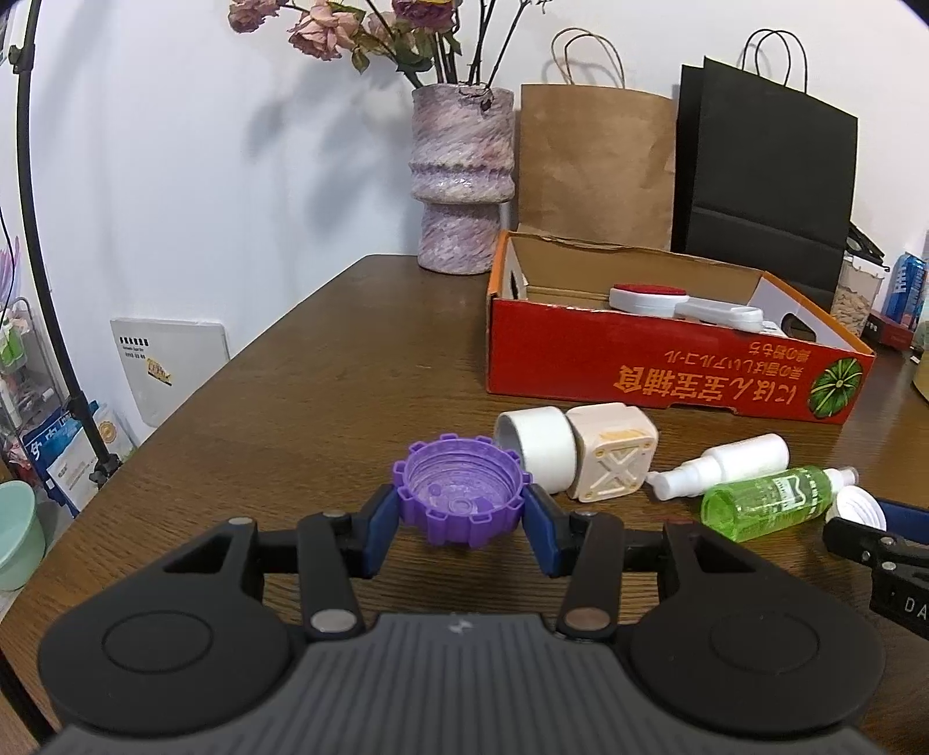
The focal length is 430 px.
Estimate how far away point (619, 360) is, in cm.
27.2
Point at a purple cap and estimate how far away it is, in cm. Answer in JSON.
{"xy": [459, 488], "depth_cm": 16.4}
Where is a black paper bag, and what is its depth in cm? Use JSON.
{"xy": [766, 155], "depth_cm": 38.2}
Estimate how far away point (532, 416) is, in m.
0.205
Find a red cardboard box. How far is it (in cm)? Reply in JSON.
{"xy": [556, 339], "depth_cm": 27.1}
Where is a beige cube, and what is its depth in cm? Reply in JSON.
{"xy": [617, 439], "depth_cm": 19.8}
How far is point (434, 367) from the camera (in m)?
0.336
